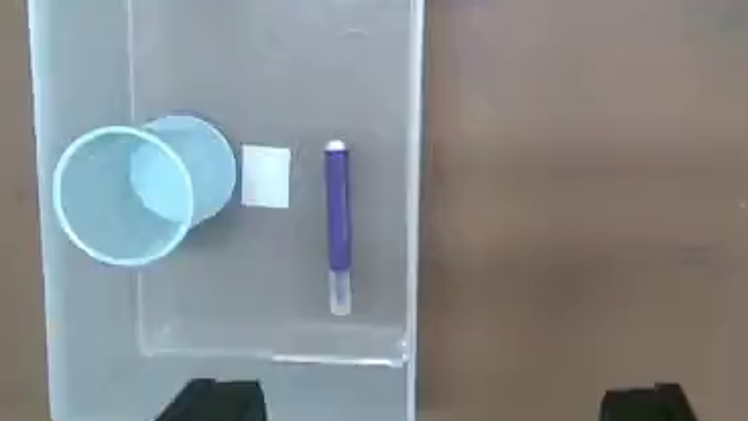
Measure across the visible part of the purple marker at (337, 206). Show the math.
Actual span ~ 13.6 cm
Edges: (336, 141), (341, 313)
Apparent span = sqrt((341 - 336)**2 + (313 - 141)**2) = 172 px
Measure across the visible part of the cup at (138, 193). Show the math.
Actual span ~ 11.8 cm
Edges: (56, 208), (234, 177)
Apparent span = sqrt((234 - 56)**2 + (208 - 177)**2) = 181 px
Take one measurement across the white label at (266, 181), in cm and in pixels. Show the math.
Actual span ~ 4.5 cm
Edges: (266, 147), (266, 206)
Apparent span = 206 - 147 = 59 px
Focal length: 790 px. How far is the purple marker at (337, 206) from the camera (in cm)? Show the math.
Depth = focal length * actual span / apparent span = 790 * 13.6 / 172 = 62.5 cm
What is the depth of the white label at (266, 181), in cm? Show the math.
Depth = focal length * actual span / apparent span = 790 * 4.5 / 59 = 60.3 cm
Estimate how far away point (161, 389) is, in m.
0.58
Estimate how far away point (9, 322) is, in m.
0.61
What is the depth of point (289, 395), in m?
0.57
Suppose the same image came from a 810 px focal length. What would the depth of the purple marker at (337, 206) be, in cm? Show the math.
Depth = focal length * actual span / apparent span = 810 * 13.6 / 172 = 64.0 cm
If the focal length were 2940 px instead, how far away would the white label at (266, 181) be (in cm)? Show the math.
Depth = focal length * actual span / apparent span = 2940 * 4.5 / 59 = 224.2 cm
